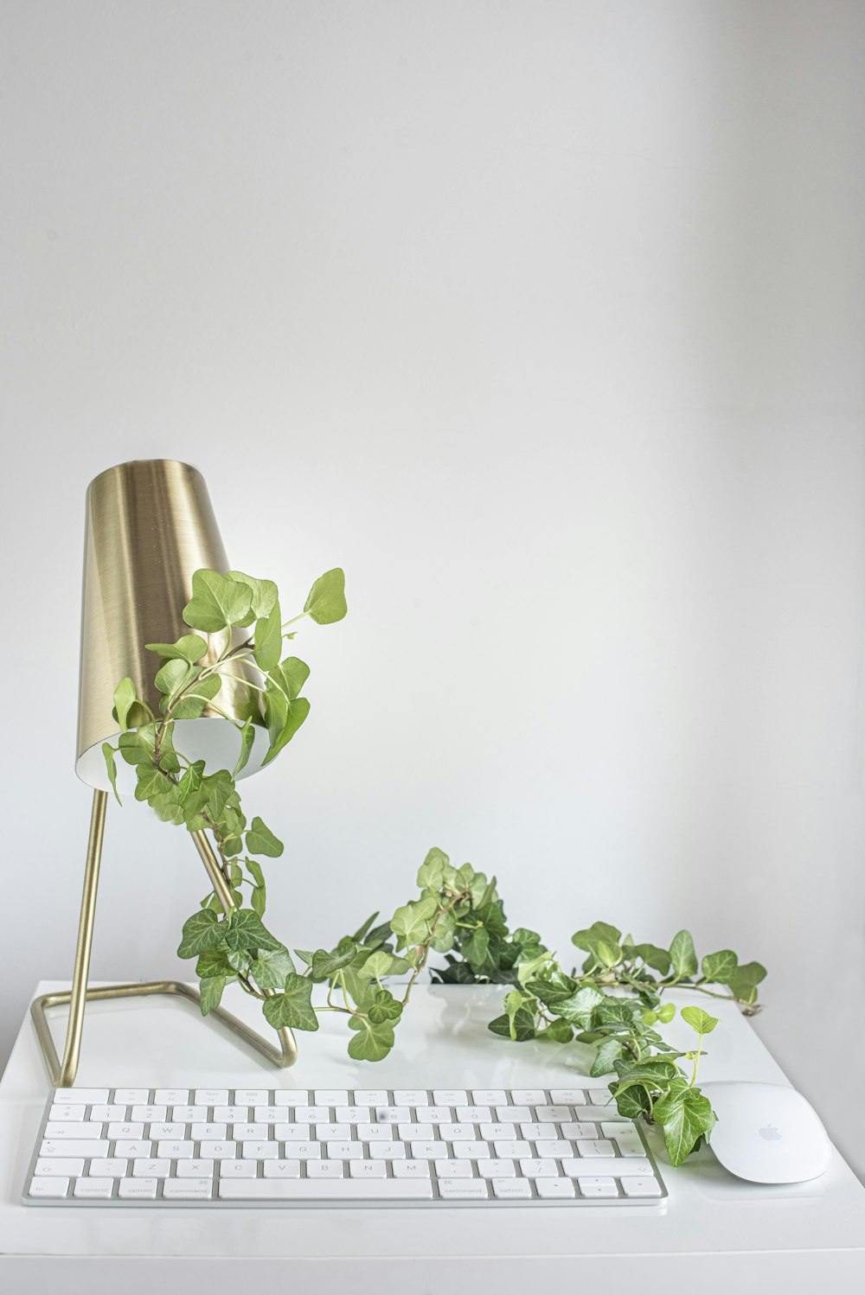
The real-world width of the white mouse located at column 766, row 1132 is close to 4.6 cm.
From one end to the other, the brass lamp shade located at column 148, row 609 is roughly 15.7 cm.
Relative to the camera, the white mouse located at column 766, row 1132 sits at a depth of 65.4 cm.
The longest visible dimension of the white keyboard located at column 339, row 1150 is 27.0 cm.
